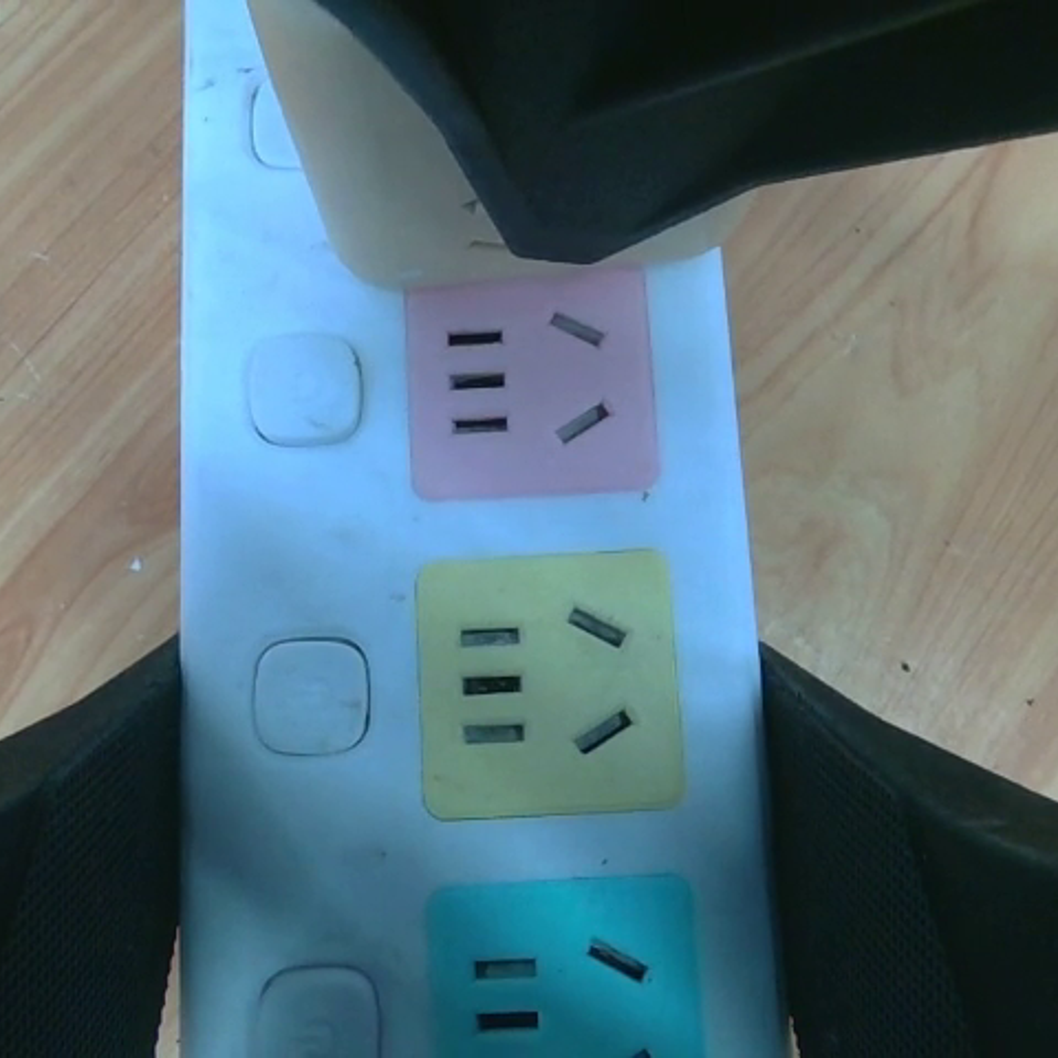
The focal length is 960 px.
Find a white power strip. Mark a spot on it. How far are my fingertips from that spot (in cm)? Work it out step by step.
Where the fingertips would meet: pixel (488, 657), depth ≈ 14.9 cm
White power strip: pixel (479, 854), depth ≈ 12.1 cm
Ahead = object depth - fingertip depth = 12.1 - 14.9 = -2.8 cm
Right of the fingertips ≈ -0.1 cm
Down from the fingertips ≈ 2.2 cm
Total distance = sqrt(ahead^2 + right^2 + down^2) = sqrt((-2.8)^2 + (-0.1)^2 + 2.2^2) = 3.6 cm
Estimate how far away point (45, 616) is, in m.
0.158
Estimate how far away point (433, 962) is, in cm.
11.9
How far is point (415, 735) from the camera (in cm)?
12.3
